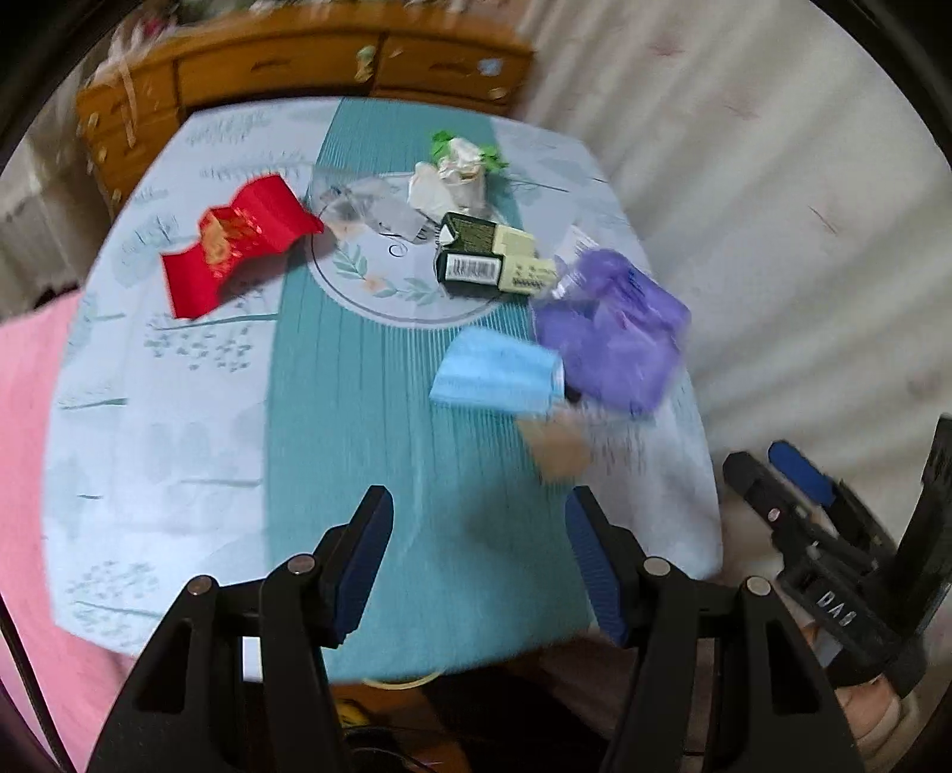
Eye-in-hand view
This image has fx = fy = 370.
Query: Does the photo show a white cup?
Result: no
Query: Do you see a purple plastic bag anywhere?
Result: yes
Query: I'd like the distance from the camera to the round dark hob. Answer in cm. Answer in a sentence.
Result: This image doesn't seem to have a round dark hob in it.
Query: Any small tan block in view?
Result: yes
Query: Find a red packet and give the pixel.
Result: (238, 244)
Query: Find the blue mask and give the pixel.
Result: (500, 375)
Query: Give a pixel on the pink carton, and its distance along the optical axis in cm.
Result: There isn't a pink carton in this view.
